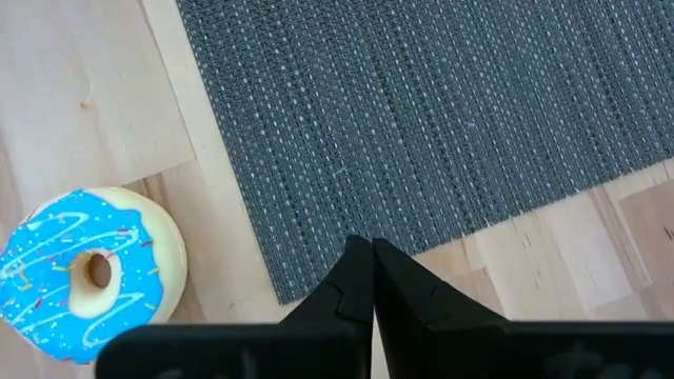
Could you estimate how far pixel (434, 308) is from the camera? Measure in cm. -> Close to 6.4 centimetres.
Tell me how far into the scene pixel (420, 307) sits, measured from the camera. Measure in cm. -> Pixel (420, 307) sits about 6.5 centimetres away.
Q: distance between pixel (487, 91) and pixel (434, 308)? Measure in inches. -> Roughly 6.8 inches.
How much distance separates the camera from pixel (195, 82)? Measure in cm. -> 19.3 centimetres.
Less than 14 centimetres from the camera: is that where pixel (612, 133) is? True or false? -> False
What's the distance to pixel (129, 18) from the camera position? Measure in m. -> About 0.194 metres.
